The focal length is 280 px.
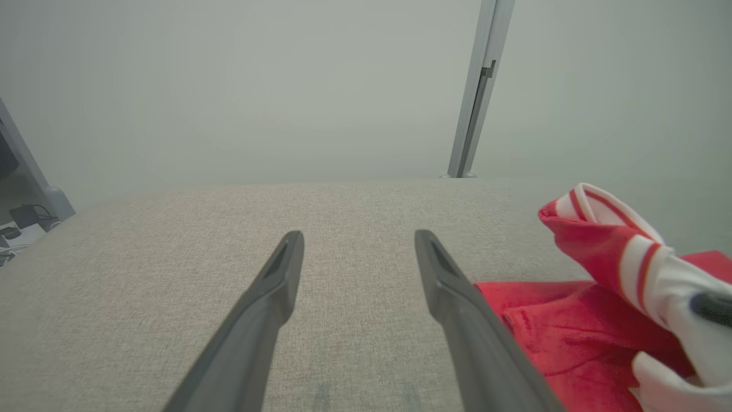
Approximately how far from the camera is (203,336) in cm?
18.1

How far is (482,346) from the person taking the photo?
0.06 m

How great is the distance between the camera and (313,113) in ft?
1.98

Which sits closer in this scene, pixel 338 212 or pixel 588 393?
pixel 588 393

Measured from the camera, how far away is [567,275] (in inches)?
9.11

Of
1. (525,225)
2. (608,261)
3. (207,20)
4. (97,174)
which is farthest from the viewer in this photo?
(97,174)

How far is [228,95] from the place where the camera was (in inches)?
22.24

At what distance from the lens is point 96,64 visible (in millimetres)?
504

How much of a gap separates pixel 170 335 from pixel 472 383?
201mm

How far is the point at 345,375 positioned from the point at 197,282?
142mm

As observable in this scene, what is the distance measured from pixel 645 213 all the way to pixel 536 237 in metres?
0.19

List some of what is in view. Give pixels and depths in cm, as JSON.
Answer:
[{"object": "garment", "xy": [571, 321], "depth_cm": 15.7}, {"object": "metal post", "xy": [478, 91], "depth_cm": 63.0}]

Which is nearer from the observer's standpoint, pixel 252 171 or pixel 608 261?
pixel 608 261

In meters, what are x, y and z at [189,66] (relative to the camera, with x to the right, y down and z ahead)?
(-0.346, -0.296, 0.528)

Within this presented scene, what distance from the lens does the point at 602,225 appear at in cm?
13.3

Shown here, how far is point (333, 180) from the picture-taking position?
2.277 ft

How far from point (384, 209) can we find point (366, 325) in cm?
15.3

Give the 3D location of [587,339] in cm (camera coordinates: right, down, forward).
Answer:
(12.3, 6.8, 15.1)
